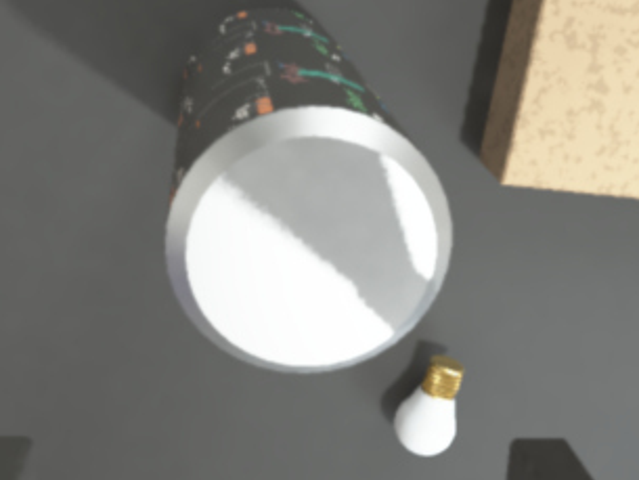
Query: I want to know how far the can at pixel (298, 202) is from the camera. Roughly is fine. Say it as you would aloud.
Result: sixteen centimetres
Query: Camera distance of the bulb at pixel (430, 407)? Roughly is fine. Say it as you would aloud.
Result: thirty-two centimetres
Query: depth of point (428, 193)
Roughly is fine. Say it as you would aloud.
Result: sixteen centimetres
